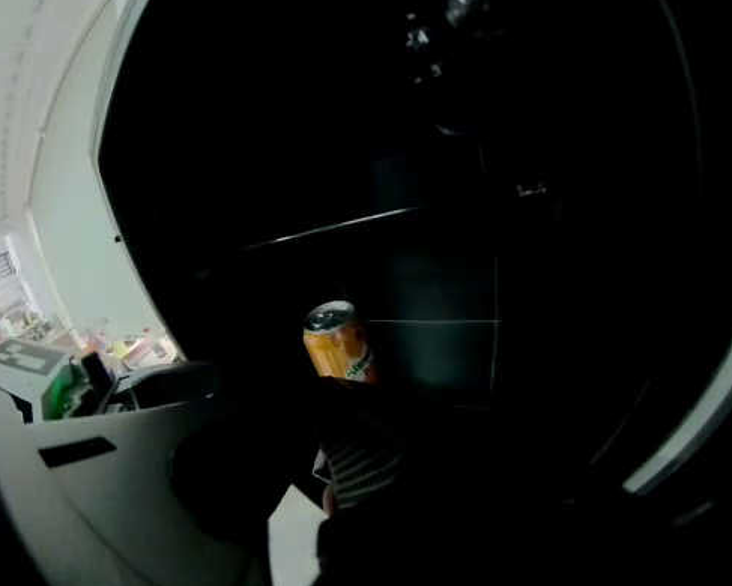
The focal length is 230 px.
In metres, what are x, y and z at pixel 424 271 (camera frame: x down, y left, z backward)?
(-0.035, -0.097, -0.377)

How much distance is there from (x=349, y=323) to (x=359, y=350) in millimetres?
30

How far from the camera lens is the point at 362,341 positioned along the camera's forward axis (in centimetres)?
23.0

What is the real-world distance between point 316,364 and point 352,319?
0.059 metres

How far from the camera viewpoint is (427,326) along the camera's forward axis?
1.358 ft

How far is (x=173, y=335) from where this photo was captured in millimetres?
191

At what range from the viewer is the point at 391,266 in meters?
0.390

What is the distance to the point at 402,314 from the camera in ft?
1.380

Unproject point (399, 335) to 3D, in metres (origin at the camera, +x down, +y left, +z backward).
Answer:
(0.082, -0.064, -0.442)

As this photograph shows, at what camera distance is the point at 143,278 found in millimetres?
160

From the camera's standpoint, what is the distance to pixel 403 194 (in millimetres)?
323

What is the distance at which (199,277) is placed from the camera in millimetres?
211

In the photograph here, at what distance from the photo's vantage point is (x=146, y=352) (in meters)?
1.091

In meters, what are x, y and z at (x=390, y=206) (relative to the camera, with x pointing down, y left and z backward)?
(-0.131, -0.040, -0.337)

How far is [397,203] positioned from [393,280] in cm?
13.1
